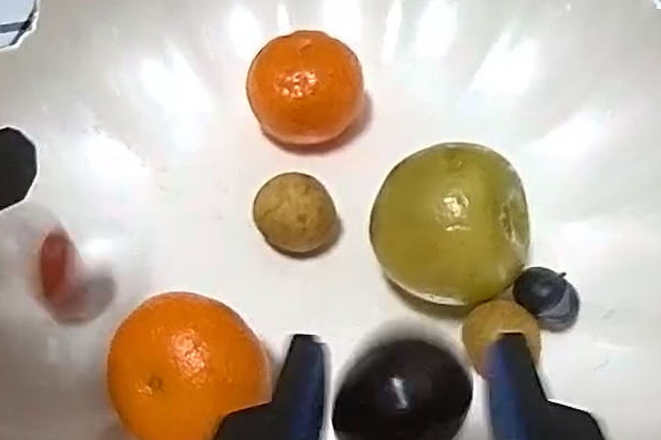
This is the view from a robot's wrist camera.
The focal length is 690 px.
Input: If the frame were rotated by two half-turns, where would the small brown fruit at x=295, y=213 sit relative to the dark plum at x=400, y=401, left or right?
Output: left
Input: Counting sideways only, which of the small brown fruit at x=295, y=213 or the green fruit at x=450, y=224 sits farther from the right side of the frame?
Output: the small brown fruit
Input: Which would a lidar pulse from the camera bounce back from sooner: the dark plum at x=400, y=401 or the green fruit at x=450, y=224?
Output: the dark plum
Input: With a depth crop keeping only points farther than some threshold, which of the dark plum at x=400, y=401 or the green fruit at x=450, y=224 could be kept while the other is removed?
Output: the green fruit
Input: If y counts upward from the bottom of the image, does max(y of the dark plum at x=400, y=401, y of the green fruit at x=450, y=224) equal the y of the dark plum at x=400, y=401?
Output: no
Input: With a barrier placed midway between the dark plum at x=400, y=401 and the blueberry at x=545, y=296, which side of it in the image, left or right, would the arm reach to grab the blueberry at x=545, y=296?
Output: right
